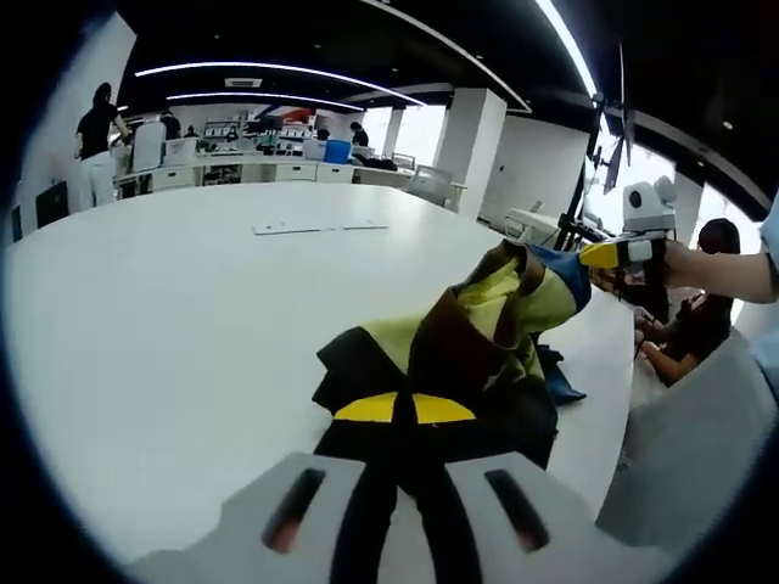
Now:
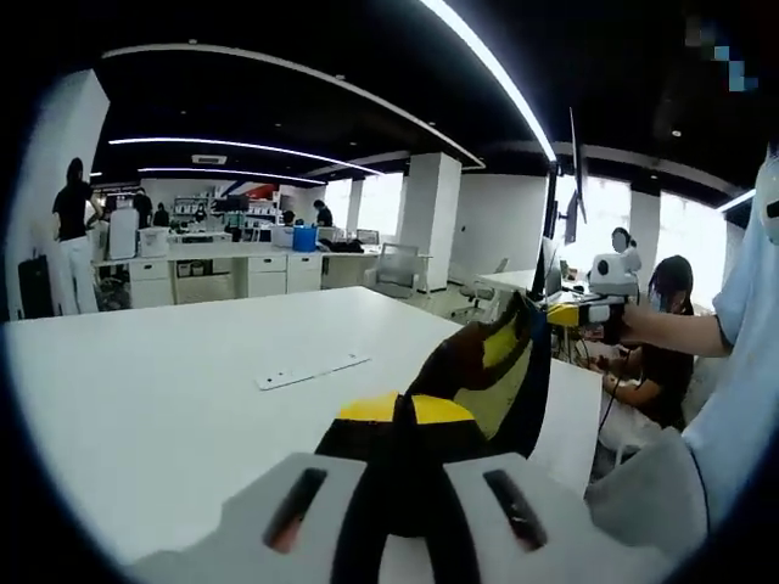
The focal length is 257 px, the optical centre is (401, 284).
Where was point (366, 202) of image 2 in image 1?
[405, 131]
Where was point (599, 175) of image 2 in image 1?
[646, 146]
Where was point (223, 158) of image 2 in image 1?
[258, 81]
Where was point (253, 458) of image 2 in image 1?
[218, 286]
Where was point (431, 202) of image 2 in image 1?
[472, 135]
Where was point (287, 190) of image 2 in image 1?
[324, 113]
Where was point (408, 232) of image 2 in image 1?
[444, 162]
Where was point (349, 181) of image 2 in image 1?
[389, 110]
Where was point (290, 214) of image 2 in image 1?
[324, 132]
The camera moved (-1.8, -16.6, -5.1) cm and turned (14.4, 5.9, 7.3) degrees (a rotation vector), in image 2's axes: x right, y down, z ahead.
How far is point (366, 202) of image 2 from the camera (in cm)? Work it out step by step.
Match in image 1: (405, 131)
Lens distortion: too large to triangulate
Depth by eye ≈ 584.7 cm
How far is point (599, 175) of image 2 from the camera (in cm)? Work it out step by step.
Match in image 1: (646, 146)
Lens distortion: too large to triangulate
Depth by eye ≈ 320.2 cm
